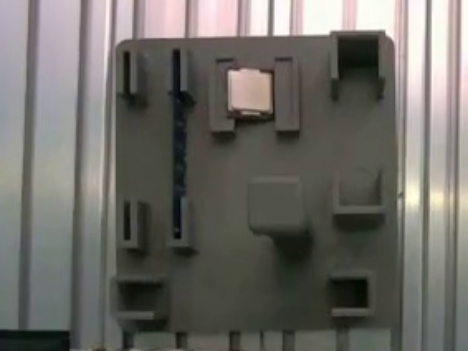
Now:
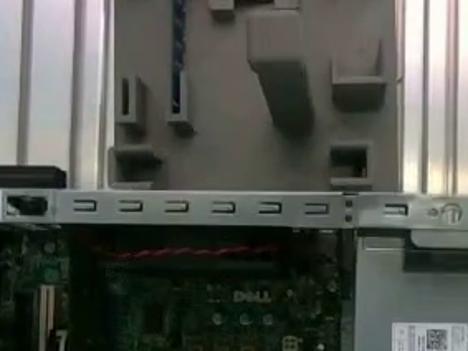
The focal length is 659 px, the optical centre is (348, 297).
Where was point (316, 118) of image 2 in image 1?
[316, 240]
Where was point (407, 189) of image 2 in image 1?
[407, 307]
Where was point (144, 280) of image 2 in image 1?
out of view
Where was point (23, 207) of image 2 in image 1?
out of view
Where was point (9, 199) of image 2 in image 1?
out of view
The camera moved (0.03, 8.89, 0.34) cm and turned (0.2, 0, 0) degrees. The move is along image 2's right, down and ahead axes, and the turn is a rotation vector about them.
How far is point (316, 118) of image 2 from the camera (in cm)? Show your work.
Same point in image 1: (316, 240)
Lens distortion: small
Corrected for the turn = (316, 240) rotated by (-0.2, 0, 0) degrees = (316, 242)
Disparity in y = 242 − 118 = 124 px
Pixels from centre = 242 − 297 = -55 px
Depth = (focal length × move down − pixels from centre × move ahead) ÷ disparity = (659 × 8.89 − (-55) × 0.34) ÷ 124 = (5858.51 − (-18.7)) ÷ 124 = 5877.21 ÷ 124 = 47.4 cm
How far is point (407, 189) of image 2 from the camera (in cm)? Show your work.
Same point in image 1: (407, 307)
Lens distortion: small
Corrected for the turn = (407, 307) rotated by (-0.2, 0, 0) degrees = (407, 309)
Disparity in y = 309 − 189 = 120 px
Pixels from centre = 309 − 297 = 12 px
Depth = (focal length × move down − pixels from centre × move ahead) ÷ disparity = (659 × 8.89 − 12 × 0.34) ÷ 120 = (5858.51 − 4.08) ÷ 120 = 5854.43 ÷ 120 = 48.8 cm
